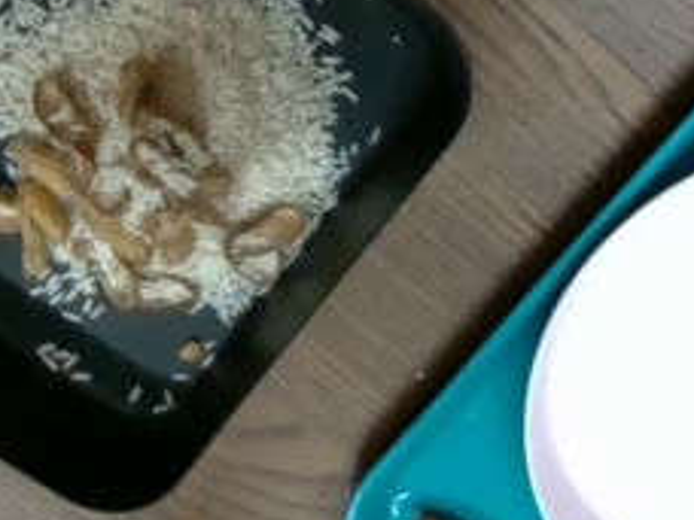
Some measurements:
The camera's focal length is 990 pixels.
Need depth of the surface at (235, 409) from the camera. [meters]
~0.326 m
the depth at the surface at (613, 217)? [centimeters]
~30.1 cm
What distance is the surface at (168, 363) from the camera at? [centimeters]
~34.0 cm
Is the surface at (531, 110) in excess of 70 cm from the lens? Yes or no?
no
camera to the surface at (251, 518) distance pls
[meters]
~0.364 m
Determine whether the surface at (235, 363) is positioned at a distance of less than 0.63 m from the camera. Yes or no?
yes
